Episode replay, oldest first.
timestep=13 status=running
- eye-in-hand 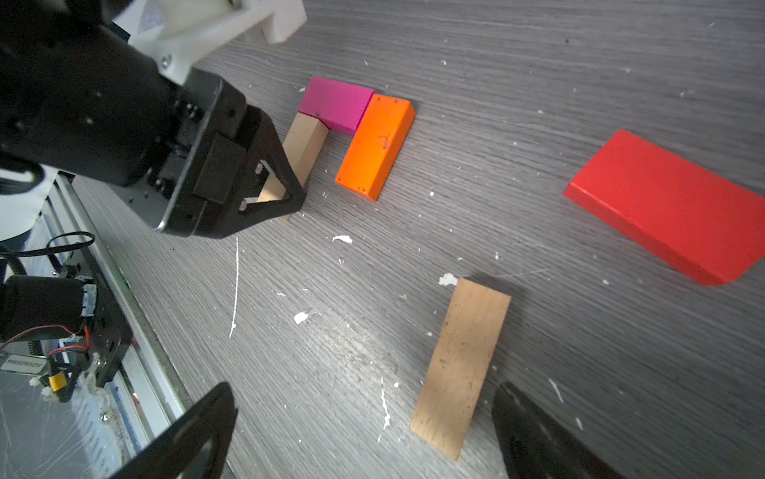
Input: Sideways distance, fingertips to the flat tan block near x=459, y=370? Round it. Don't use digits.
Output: Right four centimetres
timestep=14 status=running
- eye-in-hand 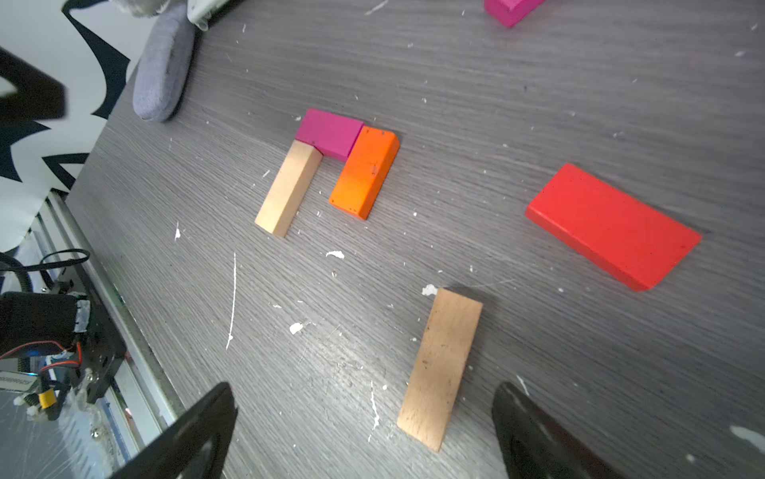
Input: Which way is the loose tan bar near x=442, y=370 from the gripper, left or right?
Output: Right
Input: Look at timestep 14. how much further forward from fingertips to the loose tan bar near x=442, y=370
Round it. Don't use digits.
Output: Four centimetres
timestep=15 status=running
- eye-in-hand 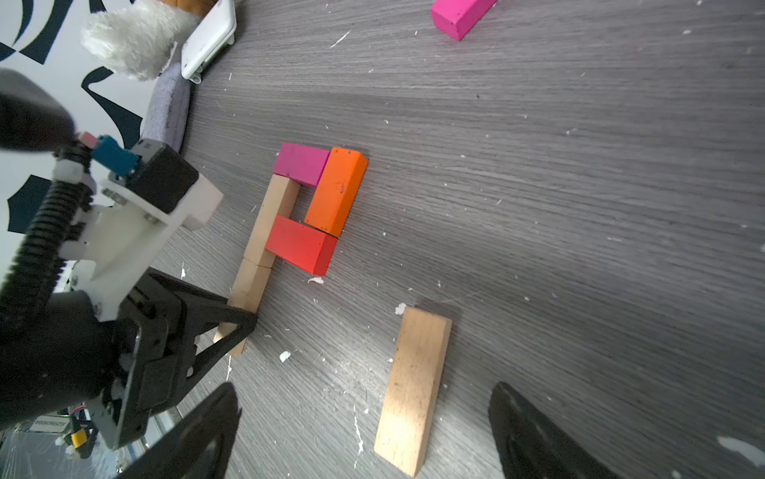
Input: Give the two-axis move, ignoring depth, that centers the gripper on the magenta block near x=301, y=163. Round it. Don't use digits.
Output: Left six centimetres; up four centimetres
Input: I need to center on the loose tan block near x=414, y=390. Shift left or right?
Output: Right
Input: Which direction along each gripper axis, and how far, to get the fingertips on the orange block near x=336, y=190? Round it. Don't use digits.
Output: Left three centimetres; up three centimetres; forward thirteen centimetres
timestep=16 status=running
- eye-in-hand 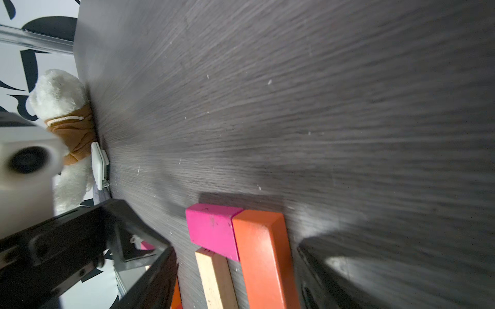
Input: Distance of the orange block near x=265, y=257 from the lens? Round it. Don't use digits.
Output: Nine centimetres
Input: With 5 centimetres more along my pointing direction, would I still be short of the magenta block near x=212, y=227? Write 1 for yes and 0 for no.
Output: 0
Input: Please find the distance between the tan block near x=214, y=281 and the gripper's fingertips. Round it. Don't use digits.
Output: Six centimetres
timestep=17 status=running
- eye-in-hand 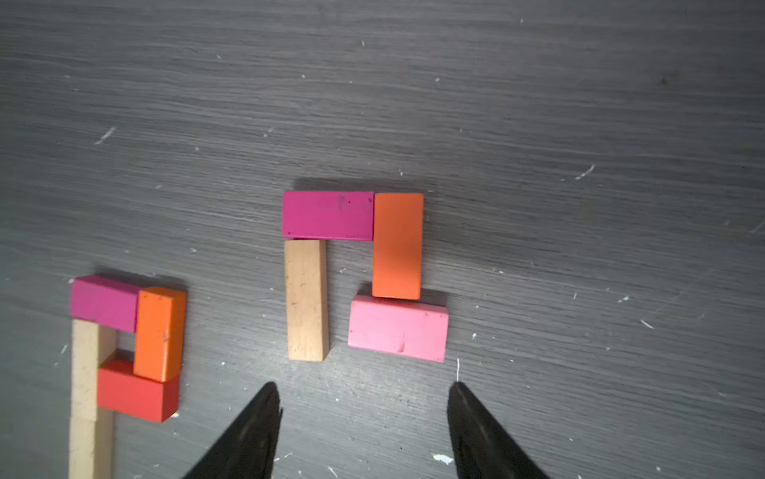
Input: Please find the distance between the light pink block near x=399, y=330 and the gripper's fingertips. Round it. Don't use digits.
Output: Seven centimetres
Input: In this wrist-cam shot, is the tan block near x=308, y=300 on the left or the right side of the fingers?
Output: Left
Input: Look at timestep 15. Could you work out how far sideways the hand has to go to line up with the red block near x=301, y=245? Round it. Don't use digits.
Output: Left five centimetres
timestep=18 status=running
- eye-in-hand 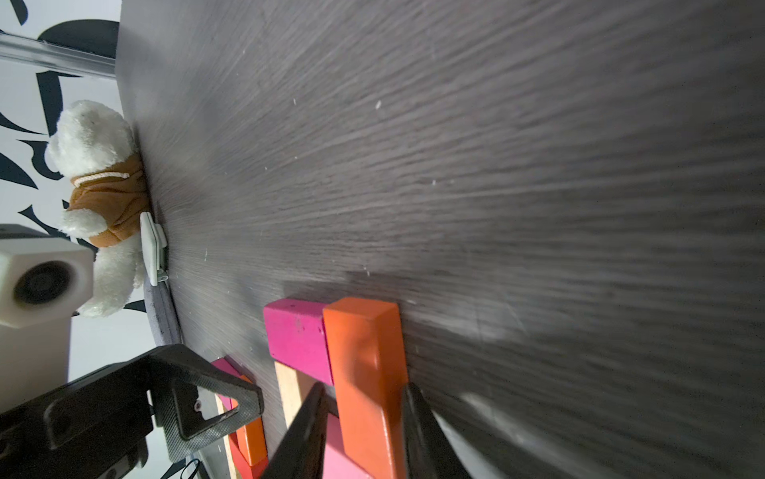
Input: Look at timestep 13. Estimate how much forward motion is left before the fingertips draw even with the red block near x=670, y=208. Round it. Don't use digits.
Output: Four centimetres
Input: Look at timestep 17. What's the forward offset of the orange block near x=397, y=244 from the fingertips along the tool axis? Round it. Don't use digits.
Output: Eight centimetres
